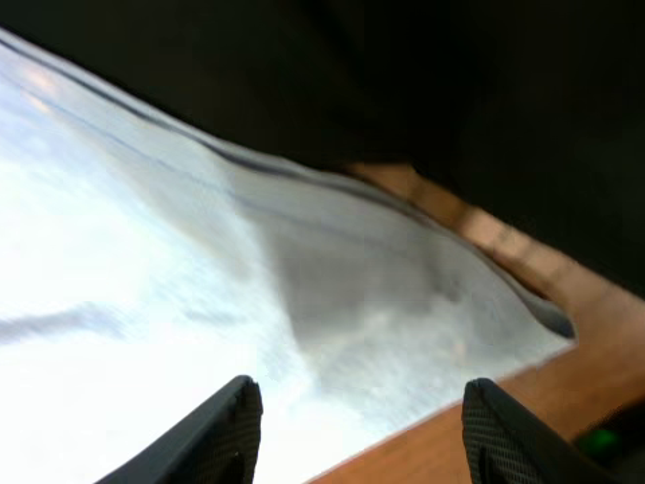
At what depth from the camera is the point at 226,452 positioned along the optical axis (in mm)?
76

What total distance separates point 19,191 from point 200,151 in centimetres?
5.3

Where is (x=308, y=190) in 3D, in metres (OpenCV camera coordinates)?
(-0.003, -0.012, 0.102)

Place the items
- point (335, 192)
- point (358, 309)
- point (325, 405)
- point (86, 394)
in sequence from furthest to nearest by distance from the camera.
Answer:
point (86, 394)
point (325, 405)
point (358, 309)
point (335, 192)

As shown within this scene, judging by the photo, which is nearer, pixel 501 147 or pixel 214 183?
pixel 501 147

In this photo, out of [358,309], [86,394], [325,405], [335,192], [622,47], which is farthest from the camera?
[86,394]

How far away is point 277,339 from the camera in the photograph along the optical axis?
13.5cm

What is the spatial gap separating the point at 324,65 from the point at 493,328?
0.270 feet

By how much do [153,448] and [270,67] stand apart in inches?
2.67

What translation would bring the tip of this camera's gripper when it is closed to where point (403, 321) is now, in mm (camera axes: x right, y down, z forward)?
(15, -12, 28)

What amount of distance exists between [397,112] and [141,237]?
7.5 centimetres

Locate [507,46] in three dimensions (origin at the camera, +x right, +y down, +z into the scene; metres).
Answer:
(0.033, -0.035, 0.074)

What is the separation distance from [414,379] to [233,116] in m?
0.095

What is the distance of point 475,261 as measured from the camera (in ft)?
0.347

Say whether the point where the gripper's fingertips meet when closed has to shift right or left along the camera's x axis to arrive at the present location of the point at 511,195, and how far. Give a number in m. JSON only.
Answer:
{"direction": "right", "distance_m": 0.033}

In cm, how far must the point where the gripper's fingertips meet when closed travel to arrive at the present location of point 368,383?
4.8

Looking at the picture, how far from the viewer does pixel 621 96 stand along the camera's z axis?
0.246ft

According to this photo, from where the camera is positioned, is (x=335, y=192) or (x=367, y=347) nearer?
(x=335, y=192)

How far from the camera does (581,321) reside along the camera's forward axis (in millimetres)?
111

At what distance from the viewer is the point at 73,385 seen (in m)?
0.170

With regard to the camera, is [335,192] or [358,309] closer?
[335,192]

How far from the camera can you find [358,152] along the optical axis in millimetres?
93

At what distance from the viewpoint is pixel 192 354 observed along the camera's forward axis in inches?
5.77

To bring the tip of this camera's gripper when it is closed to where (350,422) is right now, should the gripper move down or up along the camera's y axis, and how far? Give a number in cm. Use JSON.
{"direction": "down", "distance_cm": 3.0}

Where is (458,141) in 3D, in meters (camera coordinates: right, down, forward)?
(0.028, -0.020, 0.087)

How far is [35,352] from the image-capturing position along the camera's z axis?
0.160 meters

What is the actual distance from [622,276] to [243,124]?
0.311ft
